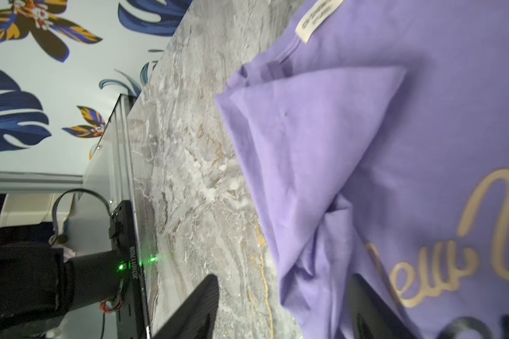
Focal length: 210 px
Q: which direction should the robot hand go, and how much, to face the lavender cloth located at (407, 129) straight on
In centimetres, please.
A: right 6.7, up 5.5
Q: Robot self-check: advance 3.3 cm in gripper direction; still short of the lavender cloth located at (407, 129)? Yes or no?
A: Yes.
